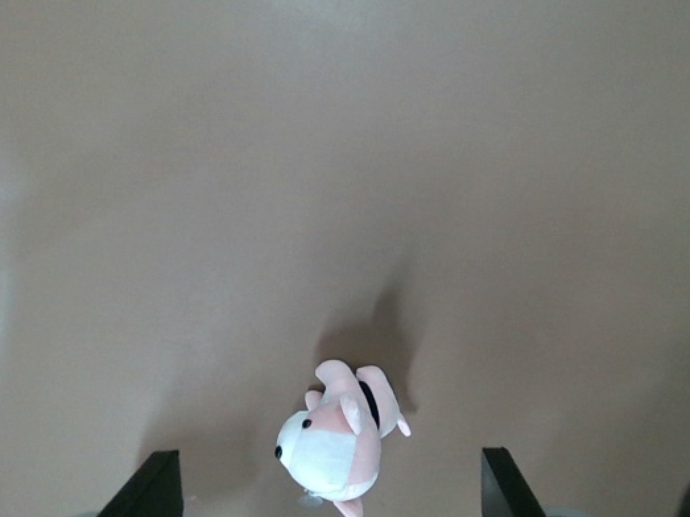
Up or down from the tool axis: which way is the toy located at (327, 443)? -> down
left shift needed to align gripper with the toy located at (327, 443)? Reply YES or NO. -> YES
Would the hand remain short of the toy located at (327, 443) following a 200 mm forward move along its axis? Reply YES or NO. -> YES
